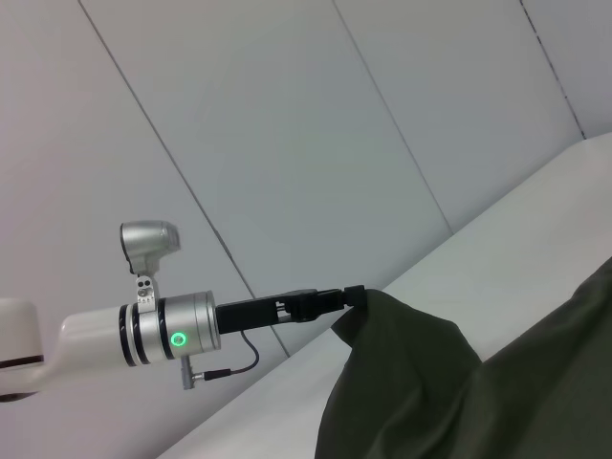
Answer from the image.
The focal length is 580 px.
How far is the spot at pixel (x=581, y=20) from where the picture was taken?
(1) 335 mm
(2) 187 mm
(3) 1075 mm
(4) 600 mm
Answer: 3
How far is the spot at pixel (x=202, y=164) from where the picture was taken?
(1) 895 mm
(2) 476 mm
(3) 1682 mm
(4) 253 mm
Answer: 1
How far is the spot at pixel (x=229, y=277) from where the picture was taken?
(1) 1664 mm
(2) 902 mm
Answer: 2
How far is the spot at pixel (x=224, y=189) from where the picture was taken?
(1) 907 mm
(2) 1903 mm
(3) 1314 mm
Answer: 1
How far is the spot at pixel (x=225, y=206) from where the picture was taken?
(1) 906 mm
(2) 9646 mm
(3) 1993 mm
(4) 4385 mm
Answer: 1
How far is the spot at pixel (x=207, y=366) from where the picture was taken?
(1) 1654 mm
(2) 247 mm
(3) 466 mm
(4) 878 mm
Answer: 4
